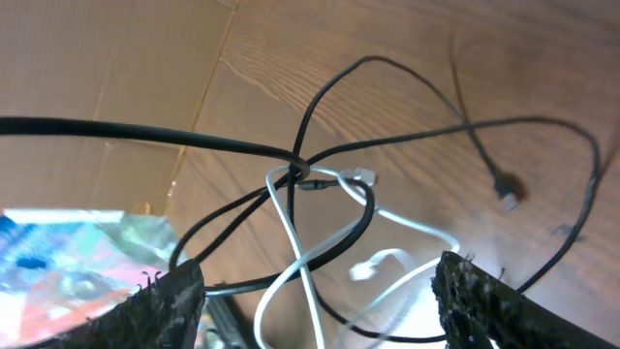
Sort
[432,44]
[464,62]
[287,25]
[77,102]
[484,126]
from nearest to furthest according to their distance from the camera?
[484,126] → [464,62] → [432,44] → [287,25] → [77,102]

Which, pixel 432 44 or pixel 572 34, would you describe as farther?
pixel 432 44

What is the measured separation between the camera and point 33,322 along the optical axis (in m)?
0.870

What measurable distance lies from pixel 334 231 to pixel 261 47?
42.3 cm

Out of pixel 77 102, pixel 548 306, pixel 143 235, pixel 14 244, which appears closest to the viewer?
pixel 548 306

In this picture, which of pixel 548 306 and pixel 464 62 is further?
pixel 464 62

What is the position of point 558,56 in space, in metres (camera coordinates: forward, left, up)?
(0.304, -0.246, 0.114)

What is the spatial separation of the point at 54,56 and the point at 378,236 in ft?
2.257

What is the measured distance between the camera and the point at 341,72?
496 millimetres

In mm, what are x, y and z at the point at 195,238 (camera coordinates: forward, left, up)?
(764, 272, -161)

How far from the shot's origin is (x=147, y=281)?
96.7 centimetres

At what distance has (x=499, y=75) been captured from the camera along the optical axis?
1.110 feet

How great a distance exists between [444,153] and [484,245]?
4.35 inches

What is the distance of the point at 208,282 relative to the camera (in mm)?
696

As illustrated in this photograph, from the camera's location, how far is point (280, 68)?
605mm

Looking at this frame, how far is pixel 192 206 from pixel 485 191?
0.664 meters

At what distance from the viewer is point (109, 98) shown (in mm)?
695

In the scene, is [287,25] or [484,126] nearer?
[484,126]

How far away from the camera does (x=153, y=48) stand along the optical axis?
0.694m

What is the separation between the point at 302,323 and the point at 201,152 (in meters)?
0.483

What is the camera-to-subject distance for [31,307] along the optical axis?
0.845 m

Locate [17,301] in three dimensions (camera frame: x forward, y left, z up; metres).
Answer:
(0.817, 0.757, -0.337)

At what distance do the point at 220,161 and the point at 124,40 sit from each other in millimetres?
320
